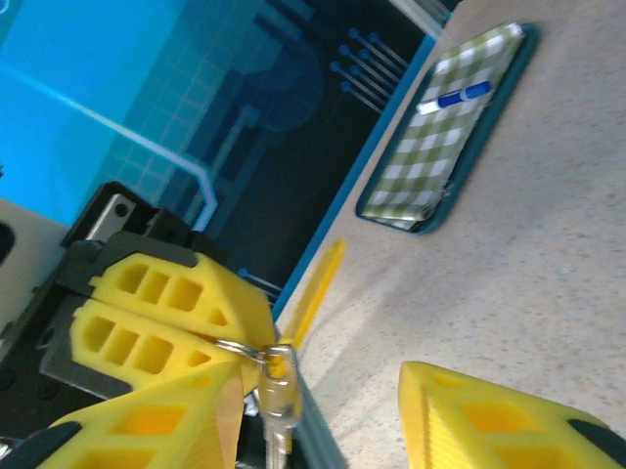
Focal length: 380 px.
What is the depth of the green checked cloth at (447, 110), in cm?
53.9
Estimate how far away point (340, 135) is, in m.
0.786
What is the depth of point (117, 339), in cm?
11.9
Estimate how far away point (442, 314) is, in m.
0.402
